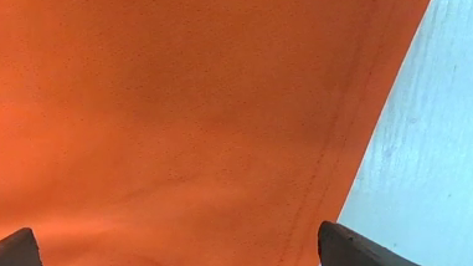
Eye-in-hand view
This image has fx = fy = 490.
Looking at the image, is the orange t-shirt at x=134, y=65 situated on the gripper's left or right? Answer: left
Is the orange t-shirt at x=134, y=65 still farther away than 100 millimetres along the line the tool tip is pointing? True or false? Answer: false
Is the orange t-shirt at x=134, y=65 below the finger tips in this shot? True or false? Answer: false
